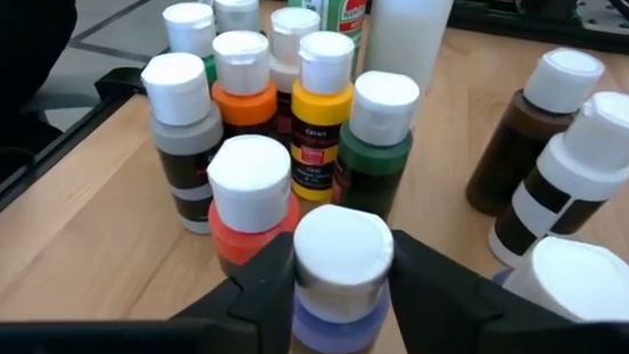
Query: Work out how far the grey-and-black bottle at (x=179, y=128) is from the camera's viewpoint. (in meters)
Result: 0.164 m
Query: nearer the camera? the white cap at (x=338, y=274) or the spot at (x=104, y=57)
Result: the white cap at (x=338, y=274)
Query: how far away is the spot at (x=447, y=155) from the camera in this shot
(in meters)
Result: 0.279 m
